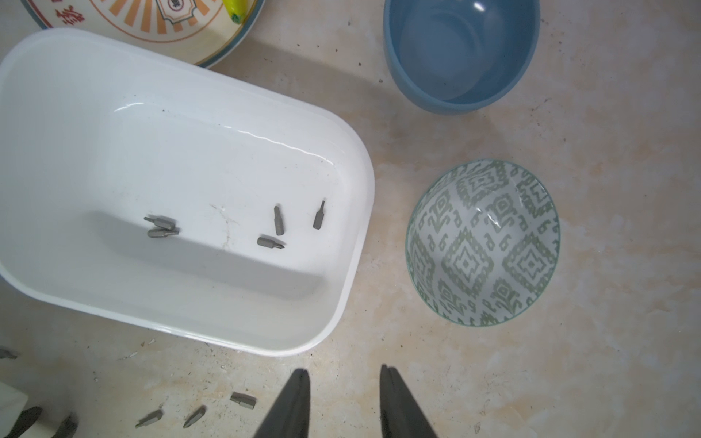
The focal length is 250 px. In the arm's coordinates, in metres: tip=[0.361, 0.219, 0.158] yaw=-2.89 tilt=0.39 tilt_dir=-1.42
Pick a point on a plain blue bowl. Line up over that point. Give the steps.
Plain blue bowl: at (461, 56)
Spot straight below the gripper: (349, 297)
Offset right in the picture ~ 0.102 m
Offset up in the picture ~ 0.187 m
Picture right, in the arm's axes = (cos(yaw), sin(yaw)) = (cos(-2.89), sin(-2.89)) = (-0.969, -0.249)
Picture up, in the arm's axes = (-sin(yaw), cos(yaw)) = (0.249, -0.969)
Move = offset right * picture right + offset up * picture up = 0.102 * (-0.969, -0.249) + 0.187 * (0.249, -0.969) = (-0.052, -0.207) m
New position = tip + move = (0.361, 0.219) + (-0.052, -0.207) = (0.309, 0.012) m
Distance to move = sqrt((-0.052)**2 + (-0.207)**2) = 0.213 m
Lined up to begin with (within 0.02 m)? 0.213 >= 0.02, so no
